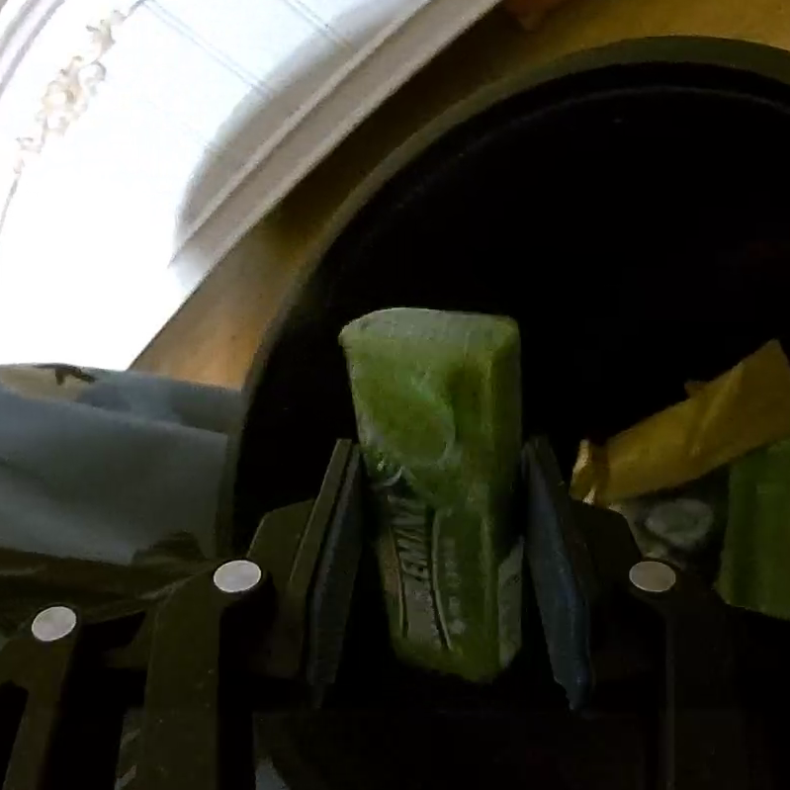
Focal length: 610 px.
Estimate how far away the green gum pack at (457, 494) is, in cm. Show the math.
Physical span ≈ 2.6 cm
Edge pixels: (373, 497), (519, 492)
Span in pixels = √((519 − 373)² + (497 − 492)²) = 146 px
Depth = focal length × physical span / span in pixels = 610 × 2.6 / 146 = 10.9 cm
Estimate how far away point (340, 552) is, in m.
0.090
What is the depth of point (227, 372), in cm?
115.7
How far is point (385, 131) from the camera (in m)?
1.132
